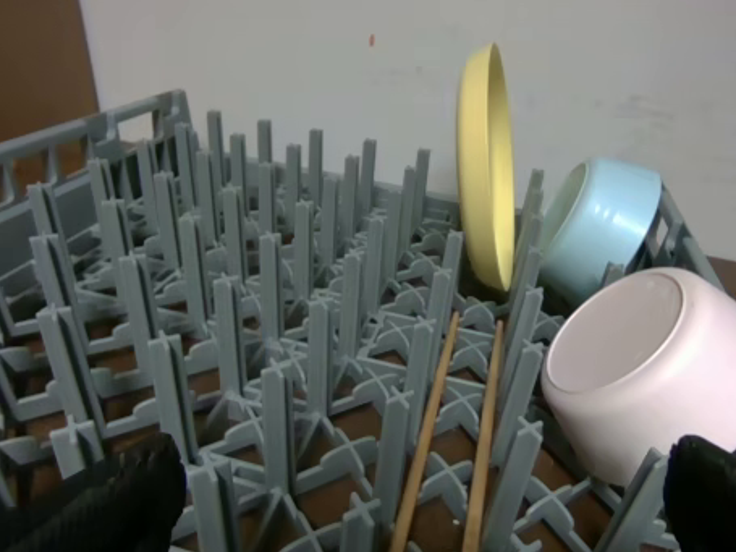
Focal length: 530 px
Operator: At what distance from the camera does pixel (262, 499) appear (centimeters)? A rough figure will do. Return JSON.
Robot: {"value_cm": 26}
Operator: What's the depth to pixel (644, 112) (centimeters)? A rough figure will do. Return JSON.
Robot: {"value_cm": 50}
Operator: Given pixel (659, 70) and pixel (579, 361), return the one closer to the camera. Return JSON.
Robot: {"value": "pixel (579, 361)"}
